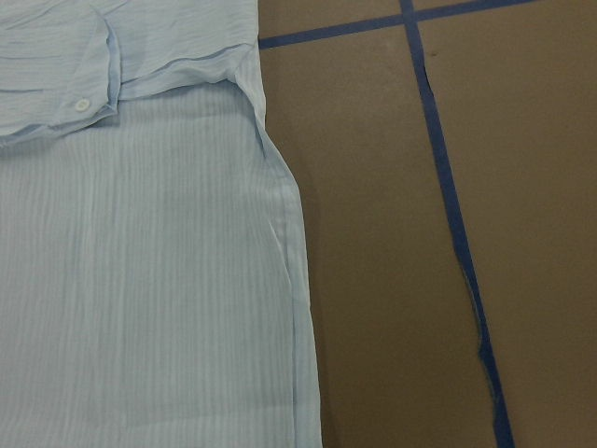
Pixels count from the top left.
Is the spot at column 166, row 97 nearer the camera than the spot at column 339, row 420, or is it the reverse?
spot at column 339, row 420
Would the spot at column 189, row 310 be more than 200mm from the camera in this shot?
yes
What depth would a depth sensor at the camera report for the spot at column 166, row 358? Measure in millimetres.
285
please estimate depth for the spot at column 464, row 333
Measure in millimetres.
271
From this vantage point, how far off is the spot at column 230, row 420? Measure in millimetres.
270
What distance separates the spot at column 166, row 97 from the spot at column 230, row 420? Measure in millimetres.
242
